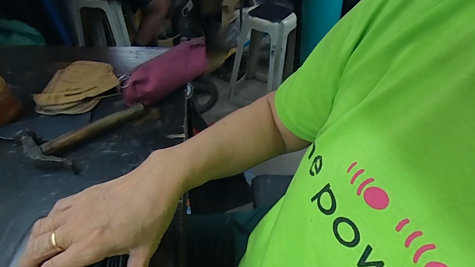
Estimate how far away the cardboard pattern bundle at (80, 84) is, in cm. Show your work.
Edges: (47, 115), (103, 62)
Real size ≈ 15.8 cm
Apparent size = √((103 − 47)² + (115 − 62)²) = 77 px
Focal length ≈ 260 px
Depth = focal length × real size / apparent size = 260 × 15.8 / 77 = 53.4 cm
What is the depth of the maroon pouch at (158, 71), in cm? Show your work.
Edges: (122, 96), (206, 52)
Real size ≈ 19.6 cm
Apparent size = √((206 − 122)² + (96 − 52)²) = 95 px
Depth = focal length × real size / apparent size = 260 × 19.6 / 95 = 53.6 cm
